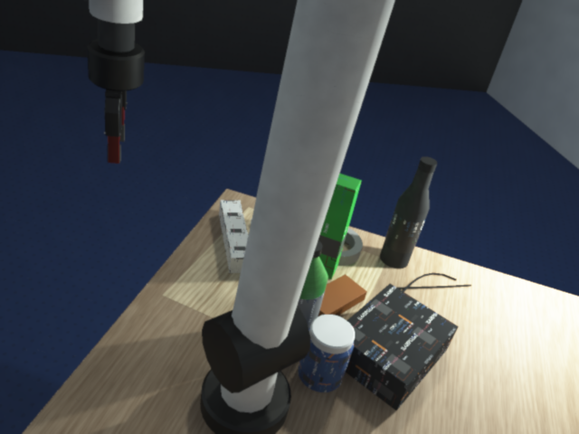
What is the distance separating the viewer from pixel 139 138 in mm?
2939

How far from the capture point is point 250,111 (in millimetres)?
3471

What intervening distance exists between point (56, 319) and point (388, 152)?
2.207 metres

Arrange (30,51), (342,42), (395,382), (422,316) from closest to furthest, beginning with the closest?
(342,42) < (395,382) < (422,316) < (30,51)

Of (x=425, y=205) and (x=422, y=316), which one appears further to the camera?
(x=425, y=205)

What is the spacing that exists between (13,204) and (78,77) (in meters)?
1.502

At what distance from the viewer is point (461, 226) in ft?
8.926

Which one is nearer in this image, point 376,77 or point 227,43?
point 227,43

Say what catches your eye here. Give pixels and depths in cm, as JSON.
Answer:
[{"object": "box", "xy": [396, 344], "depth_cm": 79.1}]

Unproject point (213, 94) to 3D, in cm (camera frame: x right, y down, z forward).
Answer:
(-52.9, -84.9, 360.5)

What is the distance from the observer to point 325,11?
0.374 meters

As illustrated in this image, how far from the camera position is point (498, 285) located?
1.048 meters

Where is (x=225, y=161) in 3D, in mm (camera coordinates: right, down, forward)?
(-353, -308, 2884)

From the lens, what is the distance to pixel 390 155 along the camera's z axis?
3262 millimetres

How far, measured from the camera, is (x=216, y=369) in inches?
25.56

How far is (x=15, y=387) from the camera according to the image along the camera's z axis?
157.9cm

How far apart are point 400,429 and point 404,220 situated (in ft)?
1.254

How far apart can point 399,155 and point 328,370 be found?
270.5 centimetres
